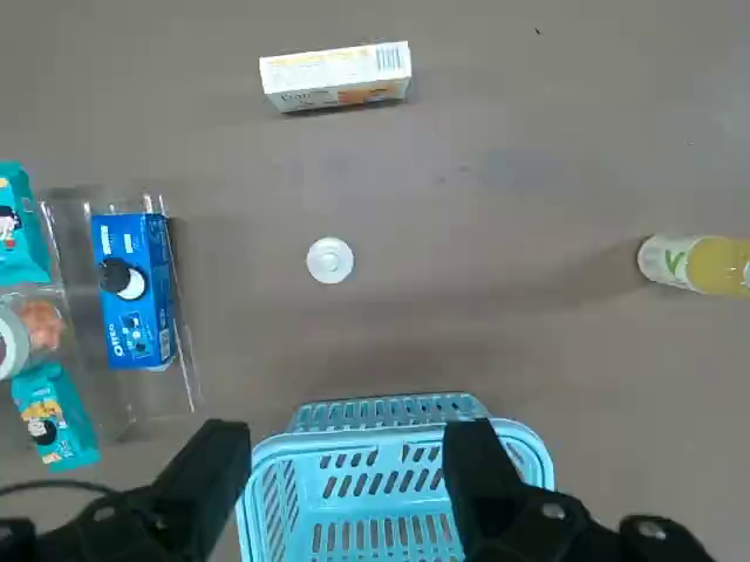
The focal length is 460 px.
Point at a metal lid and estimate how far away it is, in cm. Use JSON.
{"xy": [329, 261], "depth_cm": 58.2}
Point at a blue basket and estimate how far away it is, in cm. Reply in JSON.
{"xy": [393, 480], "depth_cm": 63.8}
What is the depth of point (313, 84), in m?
0.47
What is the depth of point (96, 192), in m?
0.57
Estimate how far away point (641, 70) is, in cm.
56.9
